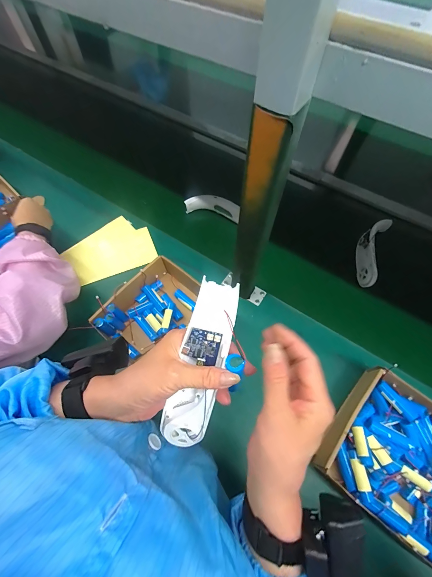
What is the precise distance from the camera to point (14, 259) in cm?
43.5

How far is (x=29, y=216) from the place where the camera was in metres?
0.572

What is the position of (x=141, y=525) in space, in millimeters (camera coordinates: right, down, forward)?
(-52, 165, 178)

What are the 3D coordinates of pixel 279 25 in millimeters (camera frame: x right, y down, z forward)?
(43, -175, 171)

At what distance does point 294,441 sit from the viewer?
0.197m

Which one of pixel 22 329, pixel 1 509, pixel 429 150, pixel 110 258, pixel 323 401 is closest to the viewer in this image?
pixel 1 509

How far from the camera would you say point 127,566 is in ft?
0.509

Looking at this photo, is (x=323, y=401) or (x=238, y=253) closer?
(x=323, y=401)

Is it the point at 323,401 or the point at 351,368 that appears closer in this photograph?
the point at 323,401

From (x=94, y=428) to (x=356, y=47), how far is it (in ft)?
1.196

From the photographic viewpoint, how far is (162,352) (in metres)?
0.244

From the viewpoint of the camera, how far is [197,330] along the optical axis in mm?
251

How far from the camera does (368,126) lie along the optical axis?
2.744 feet

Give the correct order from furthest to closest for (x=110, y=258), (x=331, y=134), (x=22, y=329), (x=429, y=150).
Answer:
(x=331, y=134)
(x=429, y=150)
(x=110, y=258)
(x=22, y=329)

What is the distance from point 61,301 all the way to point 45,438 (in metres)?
0.286

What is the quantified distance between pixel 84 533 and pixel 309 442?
161 mm

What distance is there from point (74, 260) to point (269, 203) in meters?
0.517

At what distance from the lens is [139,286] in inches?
20.66

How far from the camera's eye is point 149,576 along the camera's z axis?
0.156m

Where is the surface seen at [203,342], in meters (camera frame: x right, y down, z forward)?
(-0.012, 0.053, 0.252)

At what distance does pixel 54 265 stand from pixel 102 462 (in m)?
0.390

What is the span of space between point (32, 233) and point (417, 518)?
0.786 metres

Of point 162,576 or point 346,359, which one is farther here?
point 346,359
